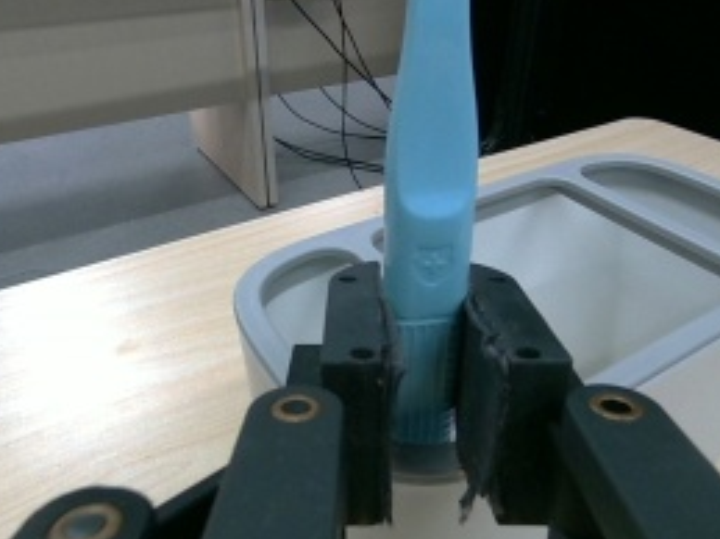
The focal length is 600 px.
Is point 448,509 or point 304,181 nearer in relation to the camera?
point 448,509

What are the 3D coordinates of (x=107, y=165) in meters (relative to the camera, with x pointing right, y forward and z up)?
(-0.850, 2.029, 0.351)

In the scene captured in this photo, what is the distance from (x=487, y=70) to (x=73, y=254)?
3.744 feet

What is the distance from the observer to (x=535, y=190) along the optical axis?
18.6 centimetres

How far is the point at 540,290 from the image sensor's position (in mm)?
201

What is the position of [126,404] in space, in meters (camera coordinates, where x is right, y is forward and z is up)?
(-0.100, 0.259, -0.058)

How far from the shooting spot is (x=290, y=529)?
0.169 feet

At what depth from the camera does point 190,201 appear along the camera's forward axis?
1820 millimetres

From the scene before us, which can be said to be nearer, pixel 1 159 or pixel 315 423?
pixel 315 423

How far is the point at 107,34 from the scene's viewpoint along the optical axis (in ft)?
4.234

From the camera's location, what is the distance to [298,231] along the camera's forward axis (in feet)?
1.249

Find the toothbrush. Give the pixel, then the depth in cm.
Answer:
(426, 187), 8.3 cm

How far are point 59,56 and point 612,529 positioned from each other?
4.800ft

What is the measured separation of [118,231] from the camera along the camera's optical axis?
5.474 feet

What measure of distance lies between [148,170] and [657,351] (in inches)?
80.55

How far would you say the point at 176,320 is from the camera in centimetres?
30.7

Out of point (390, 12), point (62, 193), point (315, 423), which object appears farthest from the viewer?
point (62, 193)

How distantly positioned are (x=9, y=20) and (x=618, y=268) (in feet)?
4.486
